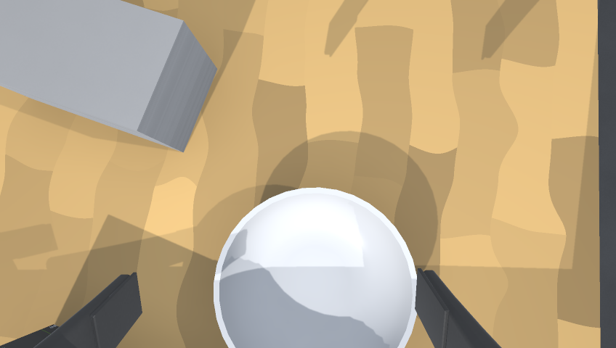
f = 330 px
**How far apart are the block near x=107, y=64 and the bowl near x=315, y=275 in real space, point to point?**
About 15.4 cm

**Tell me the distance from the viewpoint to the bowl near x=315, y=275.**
About 19.3 cm

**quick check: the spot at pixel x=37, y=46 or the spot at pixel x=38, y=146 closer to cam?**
The spot at pixel x=37, y=46

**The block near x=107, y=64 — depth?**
About 16.0 cm

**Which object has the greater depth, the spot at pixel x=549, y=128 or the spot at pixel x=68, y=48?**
The spot at pixel x=549, y=128

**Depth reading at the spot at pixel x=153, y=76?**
About 15.9 cm

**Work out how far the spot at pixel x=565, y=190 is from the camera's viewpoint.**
About 19.7 cm

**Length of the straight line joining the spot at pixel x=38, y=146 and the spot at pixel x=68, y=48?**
About 8.7 cm

